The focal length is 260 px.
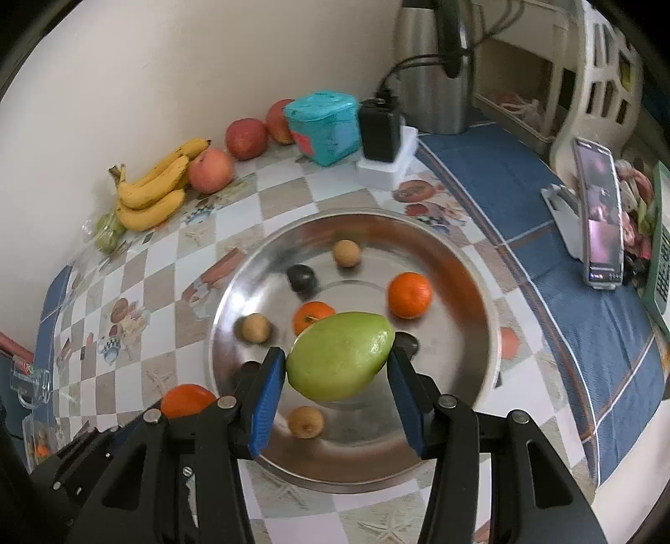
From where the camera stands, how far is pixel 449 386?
0.174m

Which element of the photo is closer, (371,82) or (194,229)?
(194,229)

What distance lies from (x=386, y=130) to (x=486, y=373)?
23.8 centimetres

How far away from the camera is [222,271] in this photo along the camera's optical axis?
275 mm

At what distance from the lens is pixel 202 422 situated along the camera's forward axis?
0.065 m

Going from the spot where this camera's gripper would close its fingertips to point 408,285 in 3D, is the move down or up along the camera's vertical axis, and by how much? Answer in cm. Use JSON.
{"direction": "up", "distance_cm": 3.8}

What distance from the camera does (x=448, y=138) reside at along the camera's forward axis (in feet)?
1.048

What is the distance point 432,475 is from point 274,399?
149mm

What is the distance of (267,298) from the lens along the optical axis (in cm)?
24.3

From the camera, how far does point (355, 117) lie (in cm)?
28.2

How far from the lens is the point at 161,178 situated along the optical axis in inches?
12.46

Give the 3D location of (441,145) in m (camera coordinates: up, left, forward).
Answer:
(0.208, -0.158, 0.312)

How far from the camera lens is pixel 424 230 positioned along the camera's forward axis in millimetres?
210

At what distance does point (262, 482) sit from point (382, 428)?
0.114 metres

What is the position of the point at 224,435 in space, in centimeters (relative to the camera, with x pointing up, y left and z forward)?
(-4.4, 3.2, 6.2)

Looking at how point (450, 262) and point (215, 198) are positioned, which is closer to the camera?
point (450, 262)

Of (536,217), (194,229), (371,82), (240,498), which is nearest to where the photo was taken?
(240,498)

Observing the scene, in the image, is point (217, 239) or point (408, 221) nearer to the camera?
point (408, 221)

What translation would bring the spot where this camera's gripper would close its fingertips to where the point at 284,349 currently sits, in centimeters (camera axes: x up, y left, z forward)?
(-1.8, 4.5, 9.1)

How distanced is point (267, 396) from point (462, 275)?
173mm

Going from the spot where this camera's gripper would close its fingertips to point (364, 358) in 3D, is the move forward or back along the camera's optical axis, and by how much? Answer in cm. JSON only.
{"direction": "back", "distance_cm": 2.3}

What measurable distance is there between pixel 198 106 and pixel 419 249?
1.481 feet

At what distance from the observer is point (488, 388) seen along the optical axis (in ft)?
0.463

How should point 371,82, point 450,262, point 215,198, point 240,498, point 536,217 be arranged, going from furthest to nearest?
point 371,82
point 215,198
point 536,217
point 450,262
point 240,498

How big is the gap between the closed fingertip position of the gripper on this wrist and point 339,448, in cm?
9.7

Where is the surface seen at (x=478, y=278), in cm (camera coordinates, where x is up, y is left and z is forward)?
(0.8, -11.3, 17.9)

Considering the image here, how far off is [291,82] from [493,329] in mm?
481
